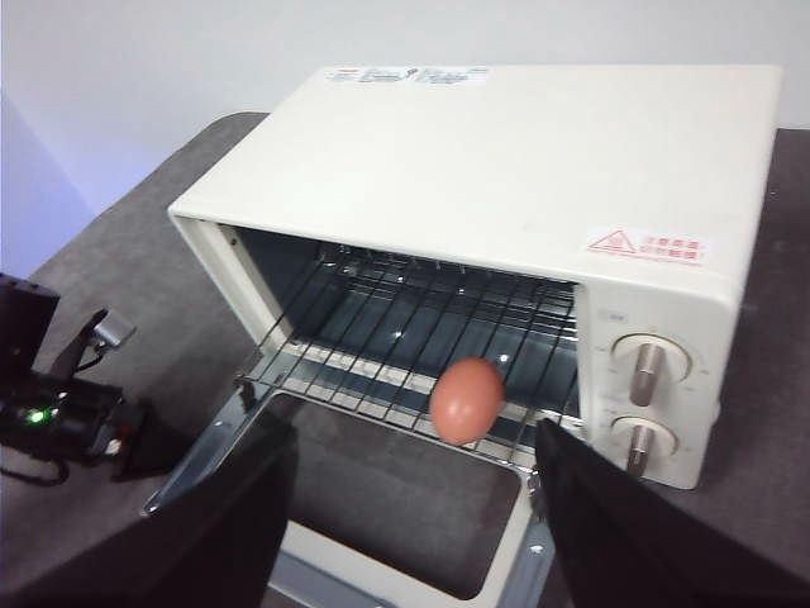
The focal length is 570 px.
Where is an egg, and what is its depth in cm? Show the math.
Position in the image: (468, 393)
Edge pixels: (446, 441), (485, 362)
Span in pixels = √((485 − 446)² + (441 − 362)²) = 88 px
Real span ≈ 5.8 cm
Distance = focal length × real span / span in pixels = 570 × 5.8 / 88 = 37.6 cm
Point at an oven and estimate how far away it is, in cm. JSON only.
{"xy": [549, 222], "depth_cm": 29.9}
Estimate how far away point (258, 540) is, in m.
0.10
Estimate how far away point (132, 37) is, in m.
0.91
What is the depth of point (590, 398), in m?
0.34
